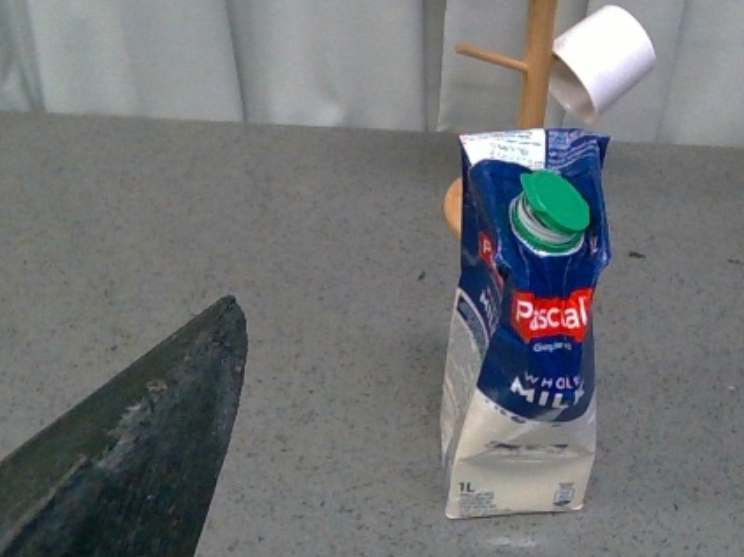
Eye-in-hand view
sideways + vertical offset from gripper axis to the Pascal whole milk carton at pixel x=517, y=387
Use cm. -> 1.0 cm right and 14.4 cm down.
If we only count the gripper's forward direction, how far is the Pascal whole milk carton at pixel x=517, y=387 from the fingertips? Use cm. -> About 13.0 cm.
